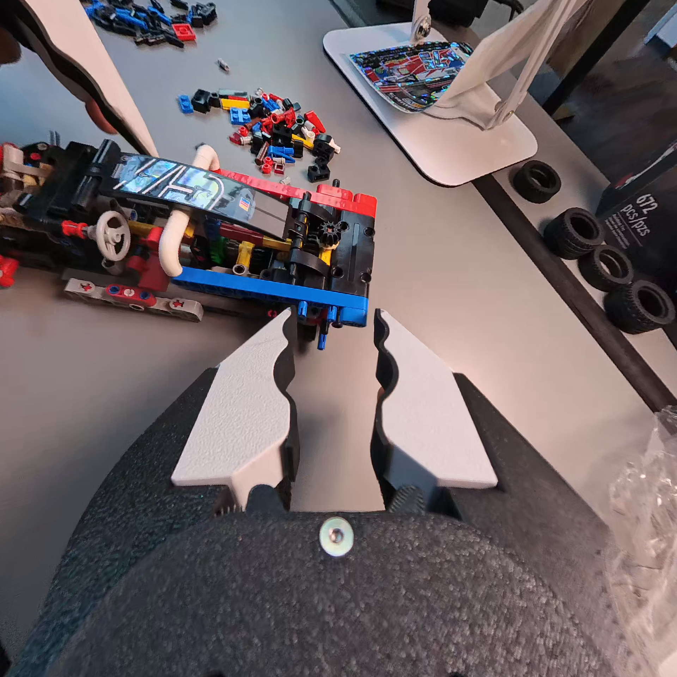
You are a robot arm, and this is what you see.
From where the picture was taken, the point at (451, 315) is about 221 mm away.
From the viewpoint of this photo, the point at (182, 312) is 171 mm away.
The distance from the camera to the point at (471, 13) exceeds that to the point at (185, 486) by 277 mm.
The depth of the point at (616, 363) exceeds that of the point at (104, 233) by 102 mm.
